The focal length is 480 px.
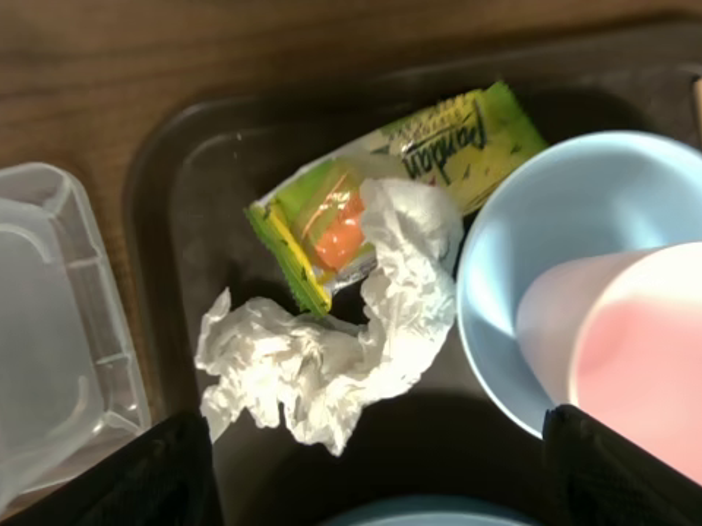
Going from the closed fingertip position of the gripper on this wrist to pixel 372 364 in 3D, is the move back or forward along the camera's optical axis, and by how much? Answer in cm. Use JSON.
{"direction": "forward", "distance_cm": 8.4}

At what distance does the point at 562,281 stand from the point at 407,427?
101 mm

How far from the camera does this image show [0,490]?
0.531ft

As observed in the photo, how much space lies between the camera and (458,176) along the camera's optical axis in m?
0.213

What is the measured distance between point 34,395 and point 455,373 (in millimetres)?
192

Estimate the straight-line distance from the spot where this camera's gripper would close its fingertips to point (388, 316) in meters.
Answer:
0.086

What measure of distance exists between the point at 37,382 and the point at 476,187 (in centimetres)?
21.7

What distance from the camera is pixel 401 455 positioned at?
221 millimetres

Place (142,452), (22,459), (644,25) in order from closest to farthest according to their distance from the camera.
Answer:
(142,452) < (22,459) < (644,25)

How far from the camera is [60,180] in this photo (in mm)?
220

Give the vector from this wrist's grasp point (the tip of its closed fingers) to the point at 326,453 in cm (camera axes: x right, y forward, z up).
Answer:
(-1.5, 12.8, -5.5)

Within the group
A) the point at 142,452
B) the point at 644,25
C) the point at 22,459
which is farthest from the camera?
the point at 644,25

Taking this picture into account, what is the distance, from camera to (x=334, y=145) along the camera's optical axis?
0.220 m

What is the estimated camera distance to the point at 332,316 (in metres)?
0.221

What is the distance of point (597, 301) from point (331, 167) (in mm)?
126

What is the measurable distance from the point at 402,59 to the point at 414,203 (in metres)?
0.075

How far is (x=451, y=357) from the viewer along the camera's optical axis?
0.219 m

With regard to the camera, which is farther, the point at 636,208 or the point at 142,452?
the point at 636,208

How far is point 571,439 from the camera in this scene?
0.085m

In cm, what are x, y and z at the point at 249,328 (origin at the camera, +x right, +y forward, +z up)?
(-4.1, 19.3, -2.6)

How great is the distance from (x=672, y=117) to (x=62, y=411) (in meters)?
0.314

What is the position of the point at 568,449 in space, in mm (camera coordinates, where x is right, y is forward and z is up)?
(40, 86, -35)

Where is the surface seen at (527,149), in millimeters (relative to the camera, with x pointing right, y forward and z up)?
(77, 204, 50)

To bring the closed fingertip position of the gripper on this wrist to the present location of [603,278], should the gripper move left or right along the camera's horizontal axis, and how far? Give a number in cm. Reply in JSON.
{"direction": "right", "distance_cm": 7.1}

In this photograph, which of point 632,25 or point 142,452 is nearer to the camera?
point 142,452

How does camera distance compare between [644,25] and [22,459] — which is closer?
[22,459]

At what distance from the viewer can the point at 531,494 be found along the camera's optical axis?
8.63 inches
